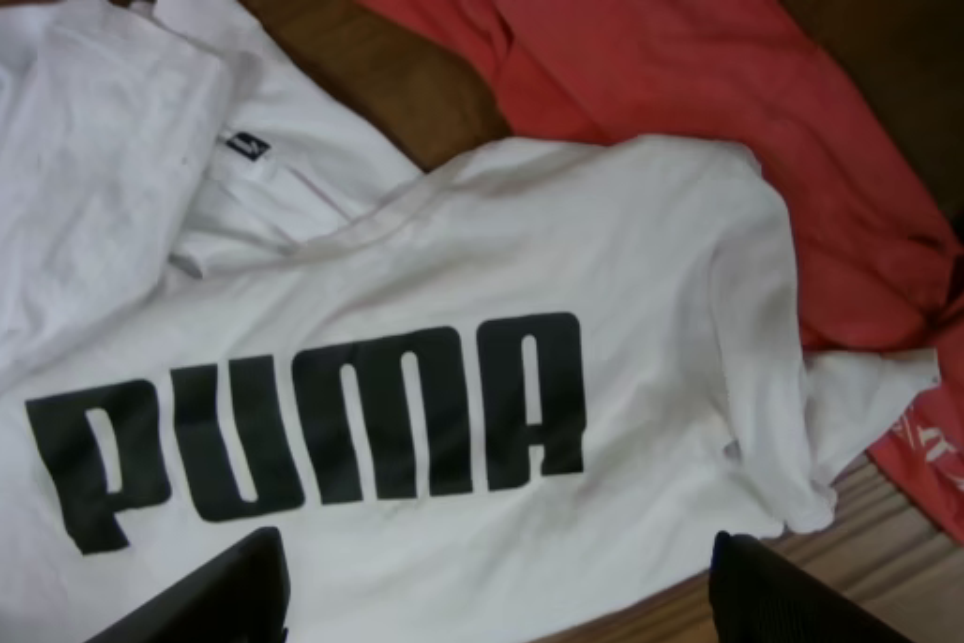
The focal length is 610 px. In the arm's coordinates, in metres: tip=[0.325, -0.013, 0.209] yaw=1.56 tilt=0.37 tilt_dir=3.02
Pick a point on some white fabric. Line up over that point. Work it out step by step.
White fabric: pixel (627, 235)
Spot straight below the gripper: (496, 384)
Error right in the image ≈ 0.059 m
Error up in the image ≈ 0.070 m
Image right, in the arm's axes = (cos(yaw), sin(yaw)) = (cos(1.56), sin(1.56)) = (0.011, 1.000)
Image up, in the arm's axes = (-sin(yaw), cos(yaw)) = (-1.000, 0.011)
Move = error right · image right + error up · image up = 0.059 · (0.011, 1.000) + 0.070 · (-1.000, 0.011) = (-0.069, 0.060) m
Target = tip + move = (0.325, -0.013) + (-0.069, 0.060) = (0.256, 0.047) m
Length of the move = √((-0.069)² + 0.060²) = 0.091 m
Already lined up (within 0.02 m)? 0.091 ≥ 0.02, so no
